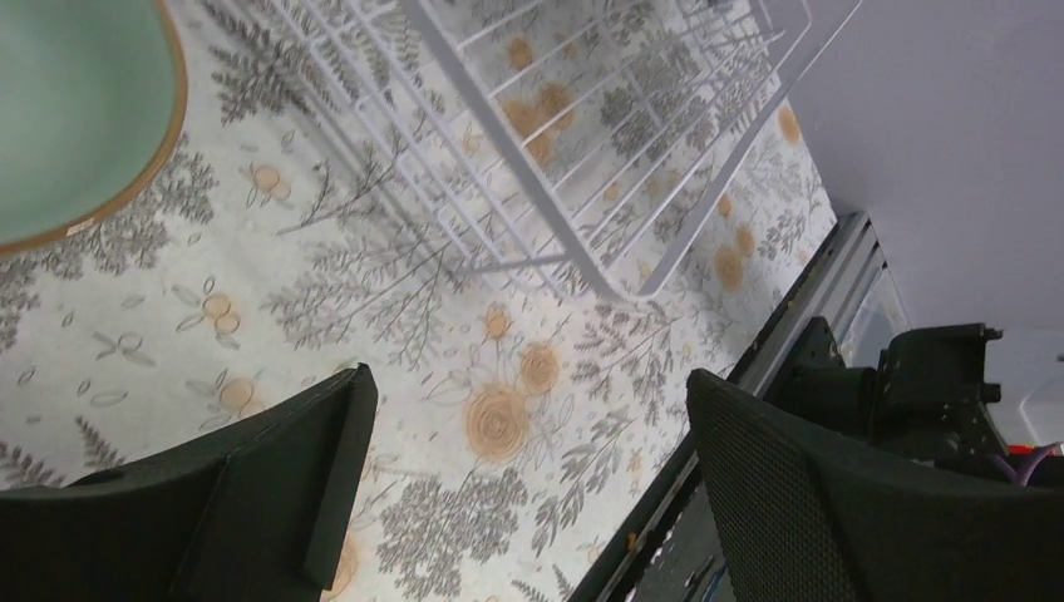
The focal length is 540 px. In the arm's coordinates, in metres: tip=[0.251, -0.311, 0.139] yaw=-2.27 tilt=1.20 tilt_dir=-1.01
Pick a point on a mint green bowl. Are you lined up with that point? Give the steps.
Mint green bowl: pixel (94, 84)
Spot straight below the gripper: (358, 394)
Gap right in the image ~ -0.109 m
Gap up in the image ~ 0.097 m
Image right, in the arm's axes = (cos(yaw), sin(yaw)) = (cos(-2.27), sin(-2.27)) = (-0.644, -0.765)
Image up, in the arm's axes = (-sin(yaw), cos(yaw)) = (0.765, -0.644)
Move = gap right * image right + gap up * image up = -0.109 * (-0.644, -0.765) + 0.097 * (0.765, -0.644) = (0.144, 0.021) m
New position = tip + move = (0.251, -0.311) + (0.144, 0.021) = (0.395, -0.290) m
Length of the move = sqrt(0.144**2 + 0.021**2) = 0.146 m
Lined up (within 0.02 m)? 0.146 >= 0.02, so no
